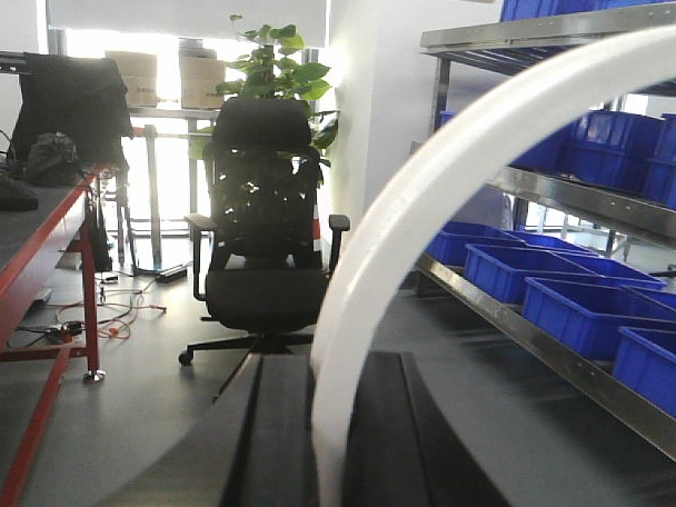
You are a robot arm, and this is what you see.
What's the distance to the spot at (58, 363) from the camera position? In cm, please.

It's roughly 197.8 cm from the lens.

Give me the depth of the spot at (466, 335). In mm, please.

Roughly 2767 mm.

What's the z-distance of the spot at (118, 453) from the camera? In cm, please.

Maybe 175.5 cm.

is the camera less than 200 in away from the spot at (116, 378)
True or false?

true

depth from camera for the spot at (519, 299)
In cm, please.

225.8 cm, roughly.

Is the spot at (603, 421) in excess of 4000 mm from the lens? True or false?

false

